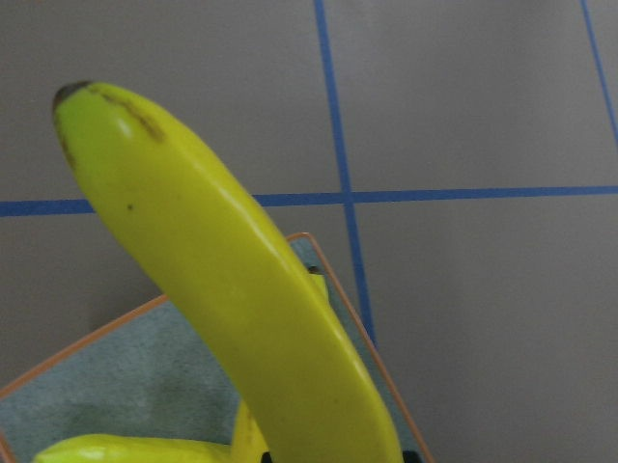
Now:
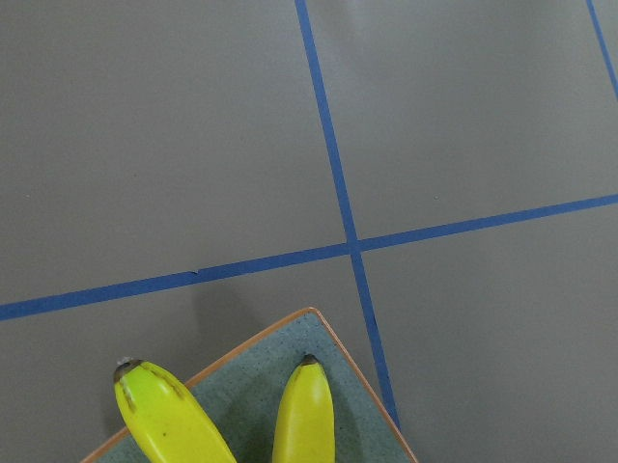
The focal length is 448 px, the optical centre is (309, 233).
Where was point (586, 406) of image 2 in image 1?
[514, 387]
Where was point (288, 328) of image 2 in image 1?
hidden
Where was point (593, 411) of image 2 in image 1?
[519, 392]
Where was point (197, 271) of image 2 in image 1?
hidden
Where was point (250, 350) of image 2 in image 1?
hidden
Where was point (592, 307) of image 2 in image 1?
[529, 295]
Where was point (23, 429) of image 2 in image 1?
out of view
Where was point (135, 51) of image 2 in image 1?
out of view
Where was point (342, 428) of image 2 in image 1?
hidden
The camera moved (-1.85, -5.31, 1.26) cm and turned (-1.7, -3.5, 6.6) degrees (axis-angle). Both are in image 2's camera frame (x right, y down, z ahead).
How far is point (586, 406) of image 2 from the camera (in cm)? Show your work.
In image 1: (514, 387)
Lens distortion: small
Corrected for the turn = (514, 387) rotated by (1.7, 3.5, -6.6) degrees = (562, 350)
Disparity in y = 350 − 406 = -56 px
Pixels from centre = 350 − 233 = 117 px
Depth = (focal length × move down − pixels from centre × move ahead) ÷ disparity = (448 × (-5.31) − 117 × 1.26) ÷ (-56) = (-2378.88 − 147.42) ÷ (-56) = -2526.3 ÷ (-56) = 45.1 cm
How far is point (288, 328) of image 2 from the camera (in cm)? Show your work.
In image 1: hidden, so can't triangulate
Depth ≈ 29.1 cm
